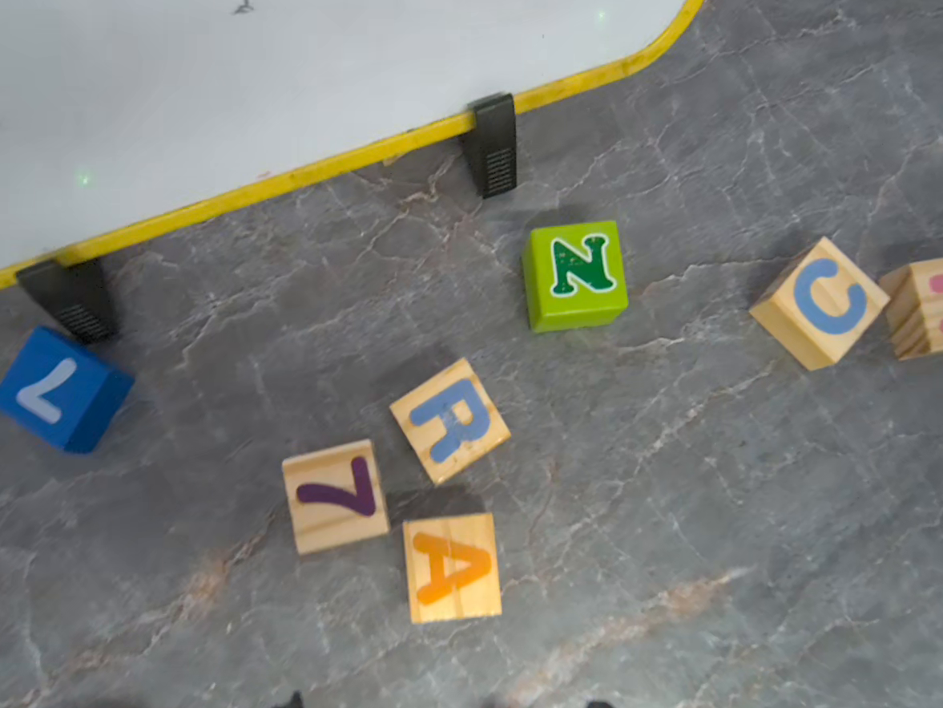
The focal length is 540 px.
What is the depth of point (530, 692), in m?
0.181
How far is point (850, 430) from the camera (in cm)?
19.0
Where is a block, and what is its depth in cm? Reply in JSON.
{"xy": [59, 393], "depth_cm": 17.5}
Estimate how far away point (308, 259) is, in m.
0.194
